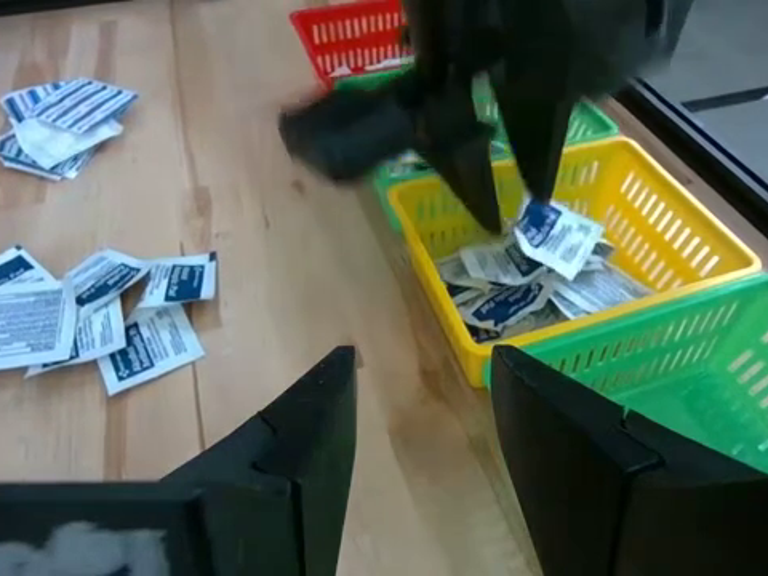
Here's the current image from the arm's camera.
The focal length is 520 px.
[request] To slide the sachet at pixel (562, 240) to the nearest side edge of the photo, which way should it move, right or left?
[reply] right
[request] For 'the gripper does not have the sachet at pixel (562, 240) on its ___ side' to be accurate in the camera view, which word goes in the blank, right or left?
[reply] left
